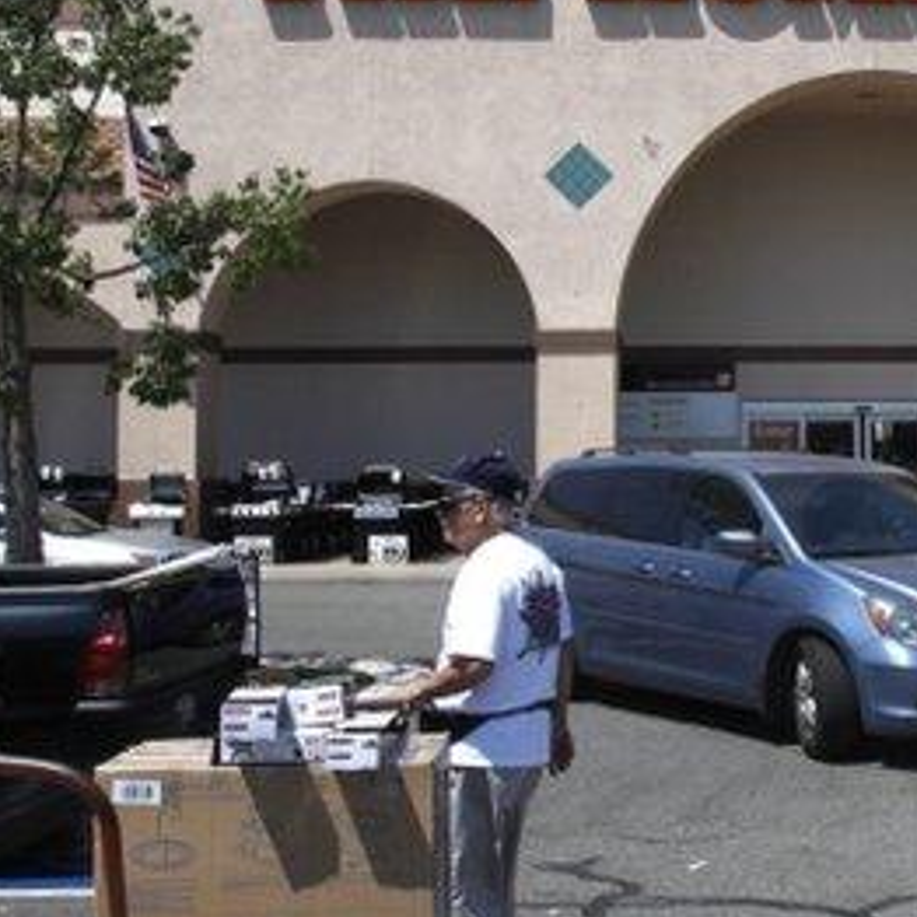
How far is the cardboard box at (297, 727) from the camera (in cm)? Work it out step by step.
Opposite edges: (216, 732), (378, 740)
Physical size ≈ 40.6 cm
Apparent size = √((378 - 216)² + (740 - 732)²) = 162 px
Focal length ≈ 1810 px
Distance = focal length · physical size / apparent size = 1810 · 40.6 / 162 = 453.6 cm
